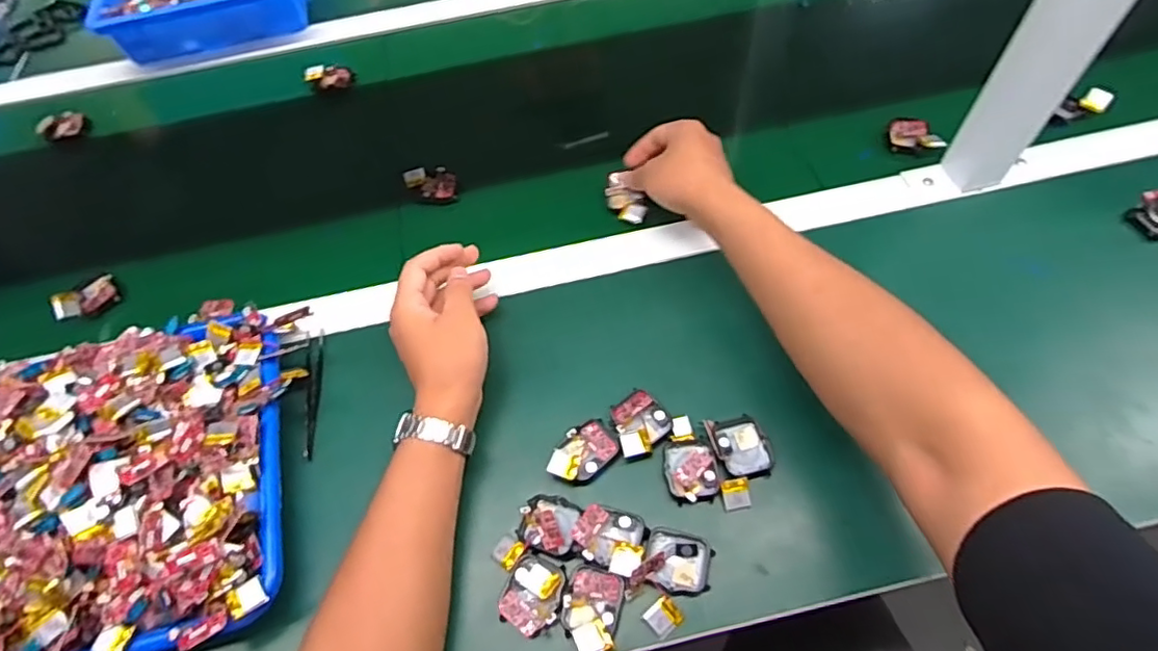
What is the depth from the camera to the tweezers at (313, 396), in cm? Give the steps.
Edge pixels: (316, 336), (309, 460)
True size across the view ≈ 10.4 cm
Size in the image = √((316 − 309)² + (460 − 336)²) = 124 px
Focal length ≈ 610 px
Depth = focal length × true size / size in the image = 610 × 10.4 / 124 = 51.2 cm
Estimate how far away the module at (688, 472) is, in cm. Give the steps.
Edge pixels: (692, 441), (692, 503)
True size across the view ≈ 4.6 cm
Size in the image = 503 − 441 = 62 px
Depth = focal length × true size / size in the image = 610 × 4.6 / 62 = 45.3 cm
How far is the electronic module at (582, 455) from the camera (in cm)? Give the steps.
Edge pixels: (555, 477), (608, 427)
True size across the view ≈ 5.5 cm
Size in the image = √((608 − 555)² + (477 − 427)²) = 73 px
Depth = focal length × true size / size in the image = 610 × 5.5 / 73 = 46.0 cm
